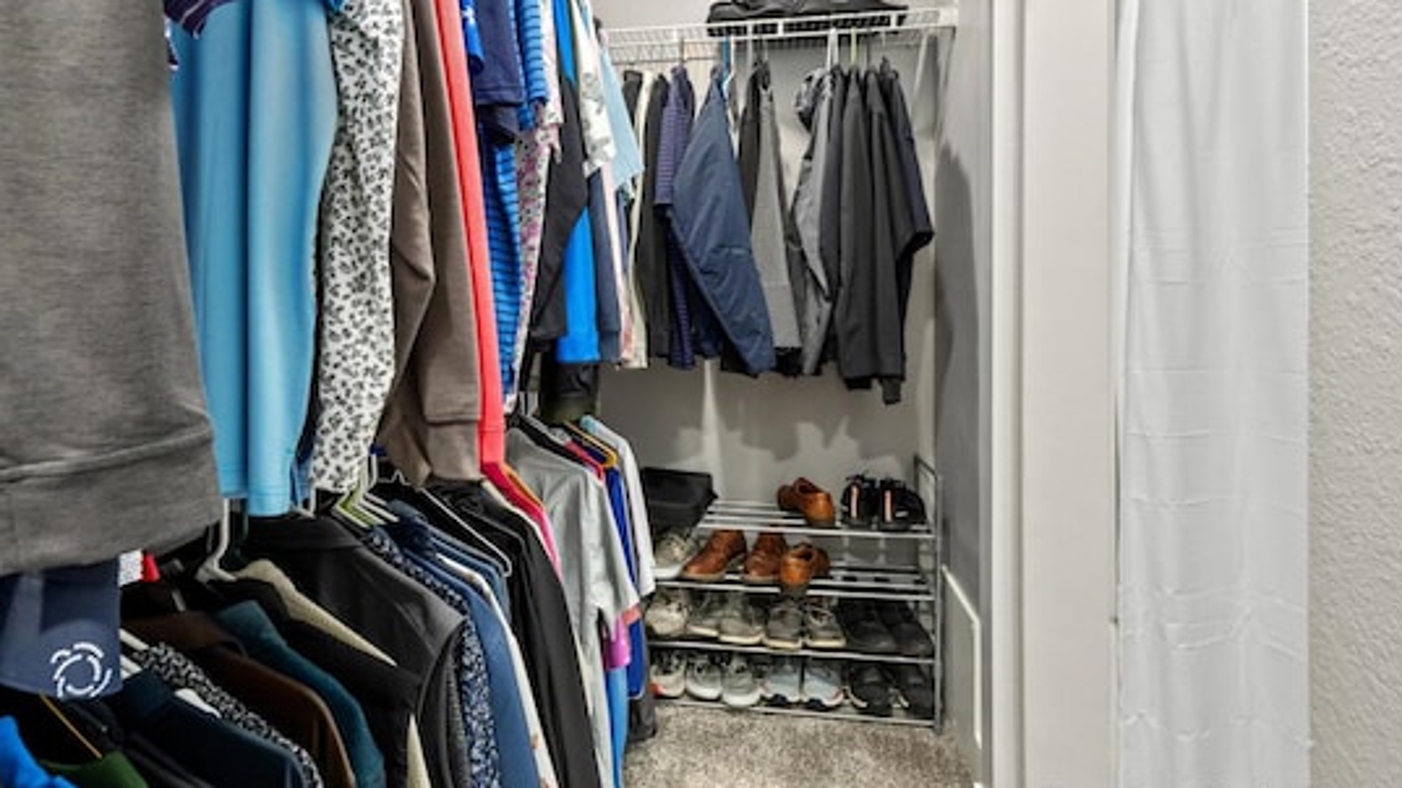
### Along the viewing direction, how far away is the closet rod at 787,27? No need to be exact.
Approximately 2.7 meters.

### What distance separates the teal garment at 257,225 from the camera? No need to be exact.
Approximately 0.9 meters.

